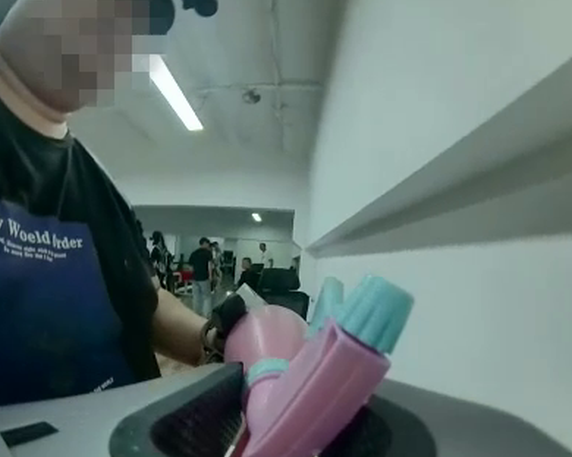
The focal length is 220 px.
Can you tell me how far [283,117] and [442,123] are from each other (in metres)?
2.71

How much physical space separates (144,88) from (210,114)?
0.99m

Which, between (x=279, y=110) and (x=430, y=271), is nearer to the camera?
(x=430, y=271)

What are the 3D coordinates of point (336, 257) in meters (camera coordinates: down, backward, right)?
(0.247, -1.927, 0.450)

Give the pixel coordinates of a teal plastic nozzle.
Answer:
(385, 312)

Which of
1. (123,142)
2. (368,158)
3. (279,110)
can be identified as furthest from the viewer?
(123,142)

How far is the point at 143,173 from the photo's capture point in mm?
3824

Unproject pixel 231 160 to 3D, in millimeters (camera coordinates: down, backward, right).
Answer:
(-1204, -3758, -941)

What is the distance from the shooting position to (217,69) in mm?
2107

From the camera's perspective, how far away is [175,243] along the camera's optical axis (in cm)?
489.4

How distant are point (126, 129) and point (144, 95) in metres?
1.05

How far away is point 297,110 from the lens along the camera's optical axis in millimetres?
2611

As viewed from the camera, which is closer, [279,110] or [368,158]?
[368,158]

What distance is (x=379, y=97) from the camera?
696 mm

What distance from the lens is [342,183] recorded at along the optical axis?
1207 mm

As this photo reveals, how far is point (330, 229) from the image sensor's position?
4.729ft

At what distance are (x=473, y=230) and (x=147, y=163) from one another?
15.704 feet

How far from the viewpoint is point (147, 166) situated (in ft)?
12.57
